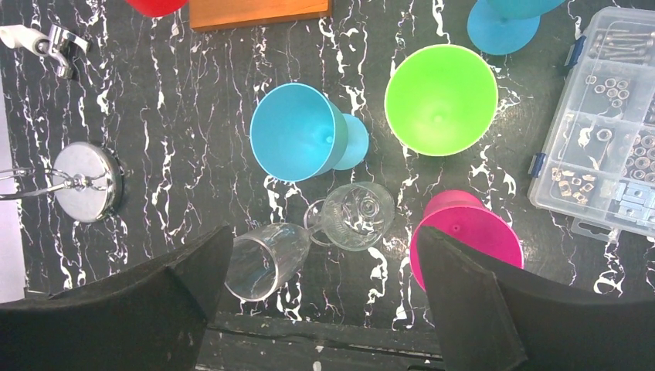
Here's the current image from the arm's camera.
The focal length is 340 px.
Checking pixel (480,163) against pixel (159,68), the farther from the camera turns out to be pixel (159,68).
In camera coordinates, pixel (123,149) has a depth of 569 millimeters.
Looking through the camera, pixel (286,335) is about 506 millimeters away.
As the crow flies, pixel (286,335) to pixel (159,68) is 464 millimeters.
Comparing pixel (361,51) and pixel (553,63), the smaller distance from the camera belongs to pixel (553,63).
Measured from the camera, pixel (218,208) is 520 millimeters away.
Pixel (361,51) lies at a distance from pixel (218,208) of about 310 millimeters.
